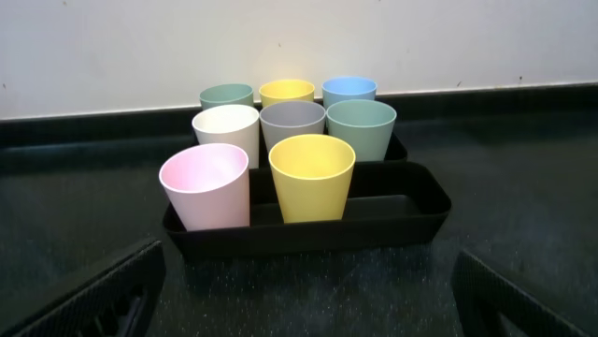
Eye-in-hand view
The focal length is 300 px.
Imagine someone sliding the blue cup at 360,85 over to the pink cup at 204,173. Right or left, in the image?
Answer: left
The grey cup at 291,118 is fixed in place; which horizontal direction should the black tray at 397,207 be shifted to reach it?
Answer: left
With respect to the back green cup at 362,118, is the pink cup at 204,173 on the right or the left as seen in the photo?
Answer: left
